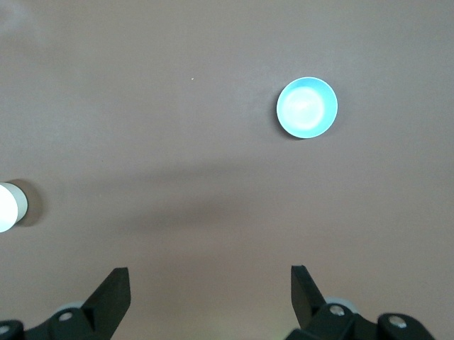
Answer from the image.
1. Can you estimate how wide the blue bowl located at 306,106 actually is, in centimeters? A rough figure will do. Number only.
12
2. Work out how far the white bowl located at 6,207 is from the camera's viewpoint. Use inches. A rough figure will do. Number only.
24
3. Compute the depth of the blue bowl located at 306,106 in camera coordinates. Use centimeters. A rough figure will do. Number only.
58
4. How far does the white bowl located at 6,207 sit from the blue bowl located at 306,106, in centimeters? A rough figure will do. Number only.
70
